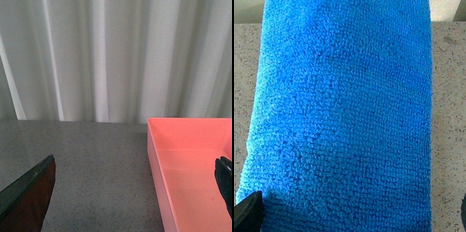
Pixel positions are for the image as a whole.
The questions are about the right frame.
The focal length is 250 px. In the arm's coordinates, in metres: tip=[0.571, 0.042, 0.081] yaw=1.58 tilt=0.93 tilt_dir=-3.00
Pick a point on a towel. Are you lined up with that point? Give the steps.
Towel: pixel (338, 140)
Going straight down, the gripper lands at: (358, 201)
Offset right in the image: about -0.007 m
Offset up in the image: about 0.022 m
Image right, in the arm's axes = (cos(yaw), sin(yaw)) = (cos(1.58), sin(1.58)) = (-0.009, 1.000)
Image up, in the arm's axes = (-sin(yaw), cos(yaw)) = (-1.000, -0.009)
Move = offset right * image right + offset up * image up = -0.007 * (-0.009, 1.000) + 0.022 * (-1.000, -0.009) = (-0.022, -0.007) m
Target = tip + move = (0.571, 0.042) + (-0.022, -0.007) = (0.549, 0.035) m
Distance to move = sqrt((-0.022)^2 + (-0.007)^2) = 0.023 m
Lined up (within 0.02 m)? 0.023 >= 0.02, so no
